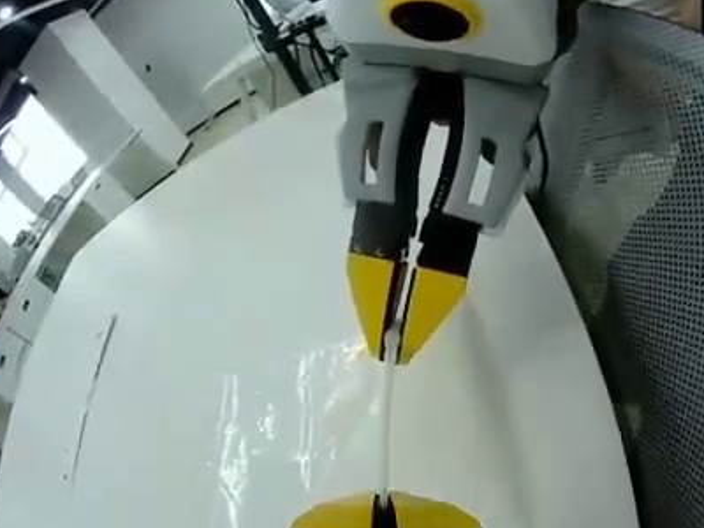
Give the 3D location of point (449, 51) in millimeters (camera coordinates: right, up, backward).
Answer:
(32, 76, -112)

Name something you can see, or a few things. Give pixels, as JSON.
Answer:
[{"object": "clear zip bag", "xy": [233, 463]}]

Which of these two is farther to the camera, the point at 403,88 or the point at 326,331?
the point at 326,331

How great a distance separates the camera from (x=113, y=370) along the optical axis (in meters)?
0.424

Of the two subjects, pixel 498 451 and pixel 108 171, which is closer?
pixel 498 451

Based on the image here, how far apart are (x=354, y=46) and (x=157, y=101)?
5350 millimetres

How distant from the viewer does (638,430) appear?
152mm

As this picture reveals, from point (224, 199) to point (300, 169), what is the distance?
147 millimetres

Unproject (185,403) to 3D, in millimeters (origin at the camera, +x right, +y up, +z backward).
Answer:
(-162, -128, -313)

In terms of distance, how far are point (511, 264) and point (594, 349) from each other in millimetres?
85

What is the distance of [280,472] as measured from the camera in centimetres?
22.6

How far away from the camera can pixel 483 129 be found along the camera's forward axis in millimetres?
135

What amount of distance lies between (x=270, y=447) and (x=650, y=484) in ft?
0.839

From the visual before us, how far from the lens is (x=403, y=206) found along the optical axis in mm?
154

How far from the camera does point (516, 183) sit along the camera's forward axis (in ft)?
0.443

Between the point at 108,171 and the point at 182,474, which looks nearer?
the point at 182,474

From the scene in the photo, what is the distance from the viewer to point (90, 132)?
345.7cm

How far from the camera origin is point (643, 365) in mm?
161
